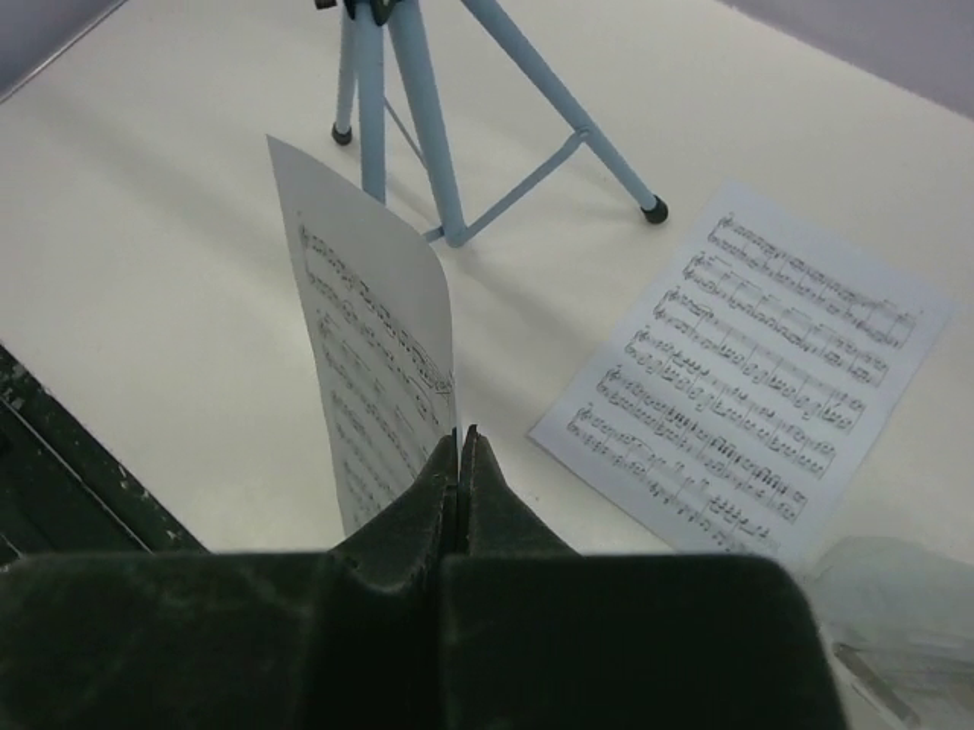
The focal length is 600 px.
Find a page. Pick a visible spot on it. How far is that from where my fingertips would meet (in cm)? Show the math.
Where the fingertips would meet: pixel (466, 447), depth ≈ 14.9 cm
Page: pixel (725, 417), depth ≈ 46.6 cm
Ahead = object depth − fingertip depth = 46.6 − 14.9 = 31.7 cm
Right of the fingertips ≈ 18.9 cm
Down from the fingertips ≈ 1.9 cm
Straight-line distance = √(ahead² + right² + down²) = √(31.7² + 18.9² + 1.9²) = 37.0 cm
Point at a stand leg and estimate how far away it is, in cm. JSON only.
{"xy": [509, 31], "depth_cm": 32.3}
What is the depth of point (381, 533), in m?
0.086
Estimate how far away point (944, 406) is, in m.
0.454
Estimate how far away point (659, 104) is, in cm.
56.9
